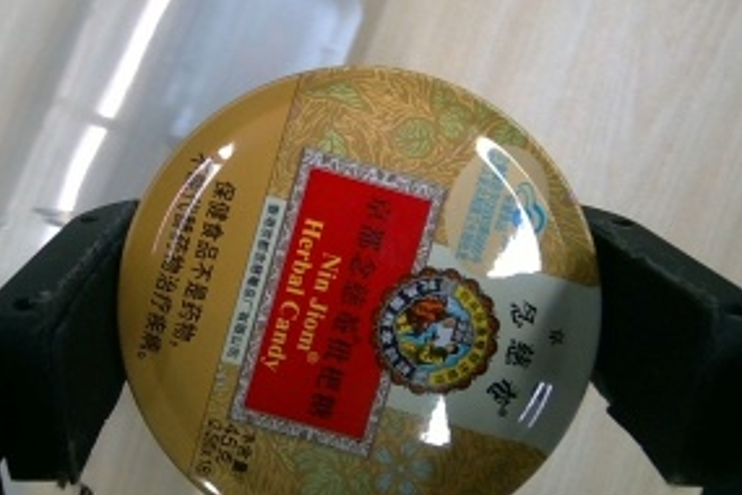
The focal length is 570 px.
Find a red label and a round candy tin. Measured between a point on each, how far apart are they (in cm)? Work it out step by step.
Red label: at (360, 225), depth ≈ 7.7 cm
Round candy tin: at (360, 293), depth ≈ 7.8 cm
Gap across the image ≈ 0.9 cm
Depth gap = 7.8 - 7.7 = 0.1 cm
Total distance = √(gap across the image² + depth gap²) = √(0.9² + 0.1²) = 0.9 cm
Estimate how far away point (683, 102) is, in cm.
23.5
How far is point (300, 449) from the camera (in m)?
0.078
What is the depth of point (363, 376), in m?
0.078
